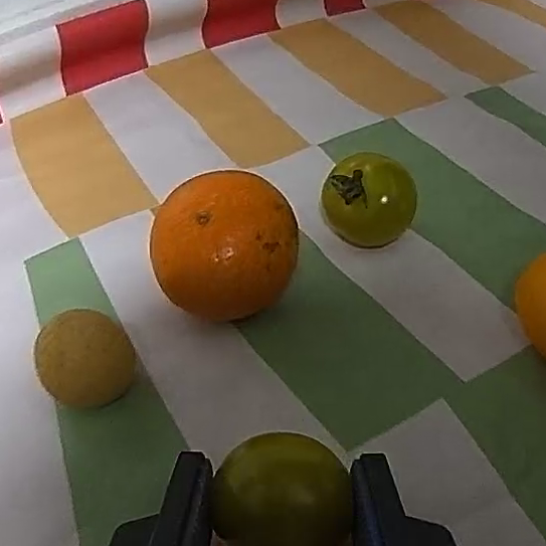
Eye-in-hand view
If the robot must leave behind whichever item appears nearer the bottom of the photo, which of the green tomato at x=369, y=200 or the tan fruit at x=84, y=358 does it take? the green tomato
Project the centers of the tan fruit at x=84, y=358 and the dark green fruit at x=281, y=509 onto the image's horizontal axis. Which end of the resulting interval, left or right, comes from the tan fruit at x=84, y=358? left
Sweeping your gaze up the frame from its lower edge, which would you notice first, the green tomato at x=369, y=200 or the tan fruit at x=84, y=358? the tan fruit
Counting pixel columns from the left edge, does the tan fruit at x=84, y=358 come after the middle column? no
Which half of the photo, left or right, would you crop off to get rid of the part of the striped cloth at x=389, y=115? right
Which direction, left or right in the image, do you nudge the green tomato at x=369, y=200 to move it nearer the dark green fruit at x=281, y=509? left
